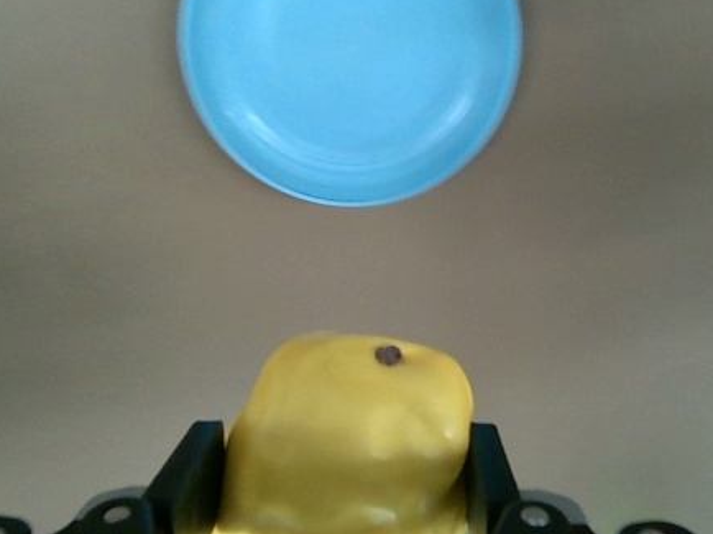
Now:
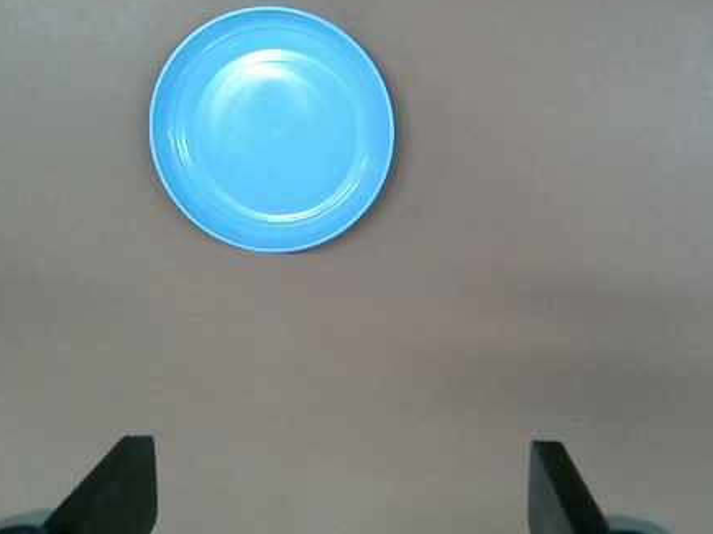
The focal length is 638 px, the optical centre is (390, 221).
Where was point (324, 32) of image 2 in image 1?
out of view
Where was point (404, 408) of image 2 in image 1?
[583, 315]
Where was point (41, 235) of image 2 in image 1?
[114, 253]
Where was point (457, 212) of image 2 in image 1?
[609, 79]
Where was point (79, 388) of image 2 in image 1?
[221, 391]
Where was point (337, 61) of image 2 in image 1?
out of view
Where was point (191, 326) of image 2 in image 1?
[319, 299]
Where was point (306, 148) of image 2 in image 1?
[397, 56]
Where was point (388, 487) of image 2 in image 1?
[579, 394]
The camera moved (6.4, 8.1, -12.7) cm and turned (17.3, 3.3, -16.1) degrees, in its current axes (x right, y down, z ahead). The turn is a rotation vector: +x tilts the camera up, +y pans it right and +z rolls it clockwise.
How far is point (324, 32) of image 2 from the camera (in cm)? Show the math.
Same point in image 1: out of view, so can't triangulate
Estimated depth ≈ 51.1 cm
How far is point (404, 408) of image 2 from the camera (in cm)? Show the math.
Same point in image 1: (583, 315)
Lens distortion: small
With the camera's turn undone = (583, 315) rotated by (-17.3, -3.3, 16.1) degrees = (497, 574)
Parallax in y = 574 - 408 = 166 px
Pixels from centre = 574 - 221 = 353 px
Depth = (focal length · move down - pixels from centre · move ahead) / parallax = (638 · 8.1 - 353 · (-12.7)) / 166 = (5167.8 - (-4483.1)) / 166 = 9650.9 / 166 = 58.1 cm
